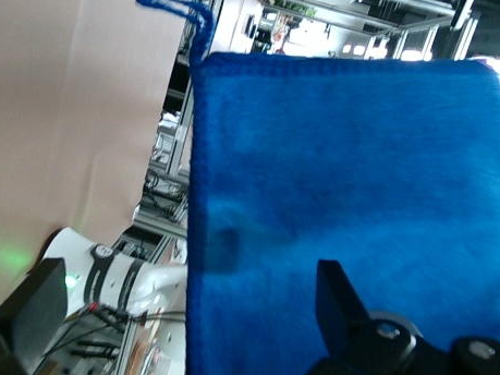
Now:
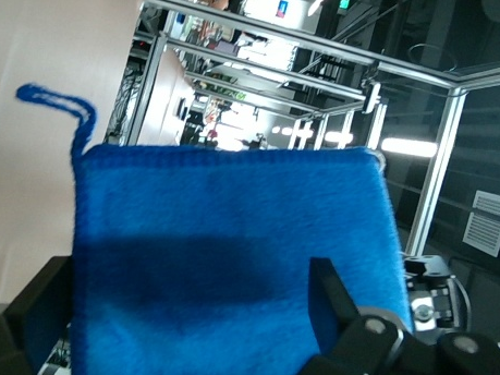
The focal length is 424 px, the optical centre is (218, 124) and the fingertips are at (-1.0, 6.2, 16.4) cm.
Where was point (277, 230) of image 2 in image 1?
[392, 142]
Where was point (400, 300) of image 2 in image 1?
out of view
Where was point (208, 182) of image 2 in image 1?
[323, 92]
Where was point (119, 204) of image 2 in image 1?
[234, 112]
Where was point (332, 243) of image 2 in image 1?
[449, 157]
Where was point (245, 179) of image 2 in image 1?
[362, 89]
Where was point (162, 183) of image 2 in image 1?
[277, 92]
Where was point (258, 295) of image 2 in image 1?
[371, 205]
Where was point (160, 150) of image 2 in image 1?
[275, 59]
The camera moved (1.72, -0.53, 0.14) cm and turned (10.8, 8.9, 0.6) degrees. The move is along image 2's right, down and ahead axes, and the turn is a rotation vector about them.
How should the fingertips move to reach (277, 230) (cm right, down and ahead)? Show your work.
Match in image 1: (392, 142)
Lens distortion: small
With the camera's turn undone = (392, 142) rotated by (-10.8, -8.9, -0.6) degrees = (323, 219)
Disparity in x = 323 - 277 = 46 px
Pixels from centre = 323 - 218 = 105 px
Depth = (focal length * move right - pixels from centre * move ahead) / disparity = (424 * 1.72 - 105 * 0.14) / 46 = (729.28 - 14.7) / 46 = 714.58 / 46 = 15.5 cm
Right of the camera = (x - centre x) * depth / focal length = (277 - 218) * 15.5 / 424 = 2.2 cm
Down from the camera = (y - centre y) * depth / focal length = (230 - 124) * 15.5 / 424 = 3.9 cm
From the fingertips = (right, down, depth) - fingertips = (2.2, 3.9, 15.5) - (-1.0, 6.2, 16.4) = (3.2, -2.3, -0.9) cm
Between the fingers? no
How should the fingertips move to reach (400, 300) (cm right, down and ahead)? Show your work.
Match in image 1: out of view, so can't triangulate
Estimated depth ~ 15.4 cm
Right of the camera = (x - centre x) * depth / focal length = (400 - 218) * 15.4 / 424 = 6.6 cm
Down from the camera = (y - centre y) * depth / focal length = (300 - 124) * 15.4 / 424 = 6.4 cm
From the fingertips = (right, down, depth) - fingertips = (6.6, 6.4, 15.4) - (-1.0, 6.2, 16.4) = (7.6, 0.2, -1.0) cm
Between the fingers? no
